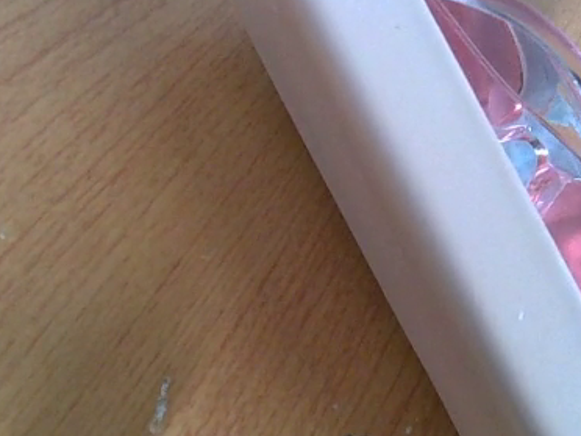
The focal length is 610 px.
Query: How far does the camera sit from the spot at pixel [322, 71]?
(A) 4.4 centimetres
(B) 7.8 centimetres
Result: (B)
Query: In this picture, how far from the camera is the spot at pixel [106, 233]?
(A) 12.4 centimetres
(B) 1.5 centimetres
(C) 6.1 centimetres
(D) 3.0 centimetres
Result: (A)
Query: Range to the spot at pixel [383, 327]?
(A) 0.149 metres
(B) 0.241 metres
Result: (A)
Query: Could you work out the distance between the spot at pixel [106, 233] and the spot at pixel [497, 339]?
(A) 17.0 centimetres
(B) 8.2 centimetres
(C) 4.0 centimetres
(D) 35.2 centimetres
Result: (B)
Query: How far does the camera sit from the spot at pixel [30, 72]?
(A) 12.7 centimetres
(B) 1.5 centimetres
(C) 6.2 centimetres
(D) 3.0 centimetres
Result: (A)
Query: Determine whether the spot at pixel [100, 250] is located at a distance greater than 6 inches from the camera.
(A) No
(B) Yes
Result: (A)
